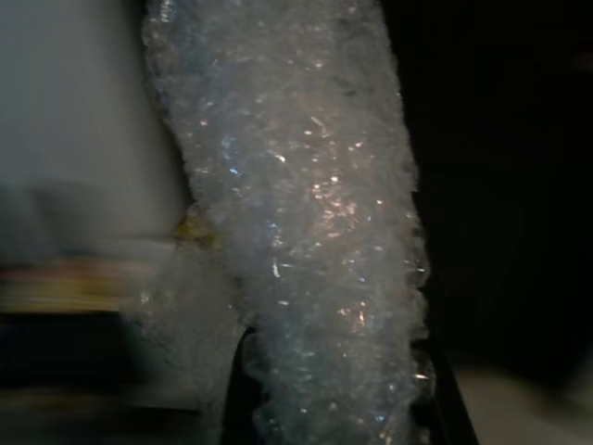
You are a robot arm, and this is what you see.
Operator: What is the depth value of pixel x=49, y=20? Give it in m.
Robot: about 0.823 meters
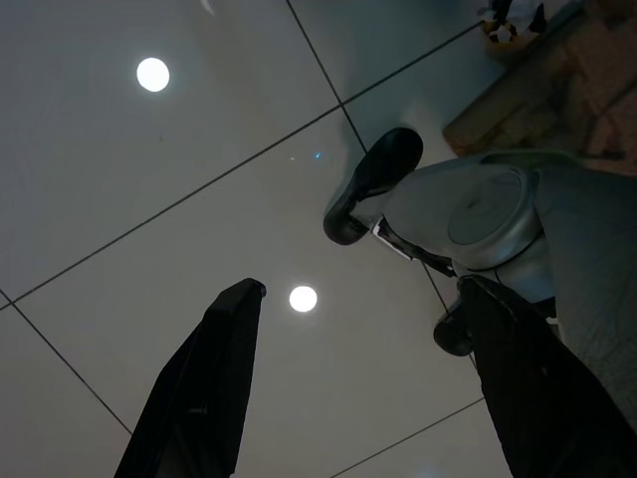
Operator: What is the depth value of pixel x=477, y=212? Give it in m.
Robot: about 0.245 meters
